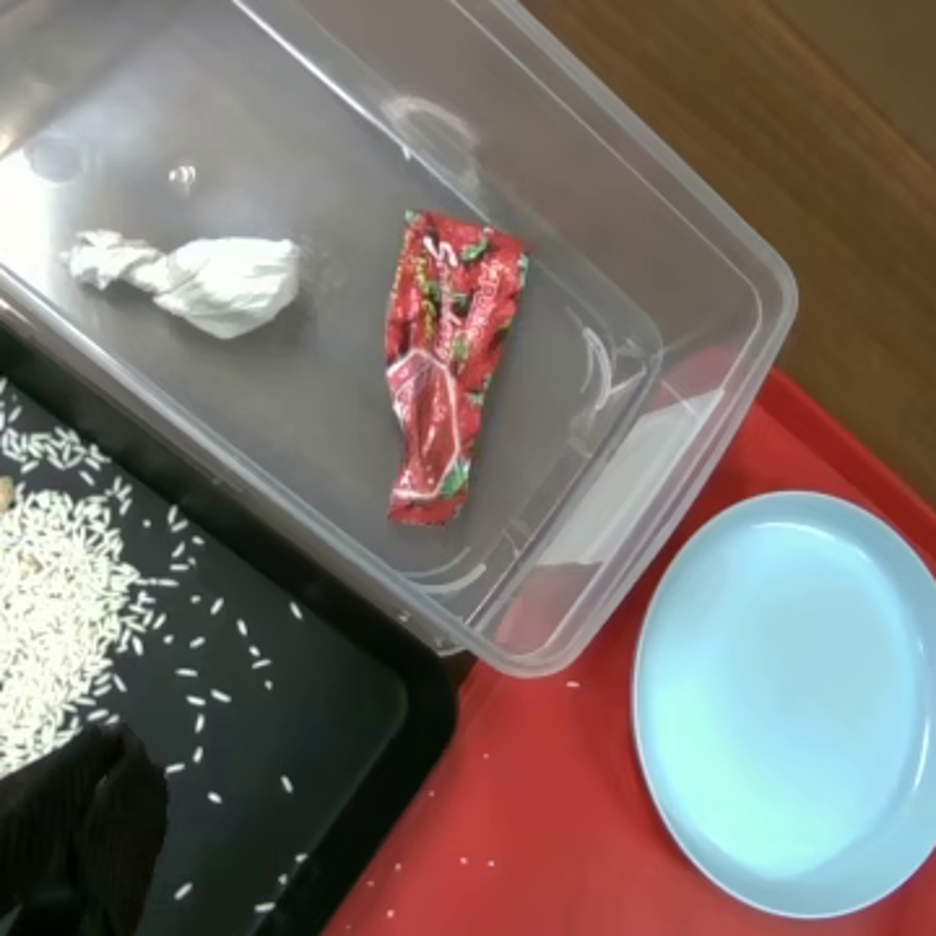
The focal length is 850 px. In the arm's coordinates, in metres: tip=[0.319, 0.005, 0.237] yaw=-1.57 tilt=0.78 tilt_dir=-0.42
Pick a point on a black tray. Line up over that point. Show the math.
Black tray: at (347, 729)
Spot straight below the gripper: (317, 702)
Error right in the image ≈ 0.012 m
Error up in the image ≈ -0.009 m
Image right, in the arm's axes = (cos(yaw), sin(yaw)) = (cos(-1.57), sin(-1.57)) = (0.001, -1.000)
Image up, in the arm's axes = (-sin(yaw), cos(yaw)) = (1.000, 0.001)
Move = error right × image right + error up × image up = 0.012 × (0.001, -1.000) + (-0.009) × (1.000, 0.001) = (-0.009, -0.012) m
New position = tip + move = (0.319, 0.005) + (-0.009, -0.012) = (0.310, -0.007) m
Distance to move = √((-0.009)² + (-0.012)²) = 0.015 m
Lined up already (within 0.02 m)? 0.015 < 0.02, so yes
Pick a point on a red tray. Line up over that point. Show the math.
Red tray: at (531, 854)
Spot straight below the gripper: (317, 702)
Error right in the image ≈ 0.087 m
Error up in the image ≈ -0.058 m
Image right, in the arm's axes = (cos(yaw), sin(yaw)) = (cos(-1.57), sin(-1.57)) = (0.001, -1.000)
Image up, in the arm's axes = (-sin(yaw), cos(yaw)) = (1.000, 0.001)
Move = error right × image right + error up × image up = 0.087 × (0.001, -1.000) + (-0.058) × (1.000, 0.001) = (-0.058, -0.087) m
New position = tip + move = (0.319, 0.005) + (-0.058, -0.087) = (0.261, -0.082) m
Distance to move = √((-0.058)² + (-0.087)²) = 0.105 m
Lined up already (within 0.02 m)? 0.105 ≥ 0.02, so no
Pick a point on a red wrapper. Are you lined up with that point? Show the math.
Red wrapper: at (464, 263)
Spot straight below the gripper: (317, 702)
Error right in the image ≈ 0.046 m
Error up in the image ≈ 0.183 m
Image right, in the arm's axes = (cos(yaw), sin(yaw)) = (cos(-1.57), sin(-1.57)) = (0.001, -1.000)
Image up, in the arm's axes = (-sin(yaw), cos(yaw)) = (1.000, 0.001)
Move = error right × image right + error up × image up = 0.046 × (0.001, -1.000) + 0.183 × (1.000, 0.001) = (0.183, -0.046) m
New position = tip + move = (0.319, 0.005) + (0.183, -0.046) = (0.502, -0.041) m
Distance to move = √(0.183² + (-0.046)²) = 0.189 m
Lined up (within 0.02 m)? 0.189 ≥ 0.02, so no
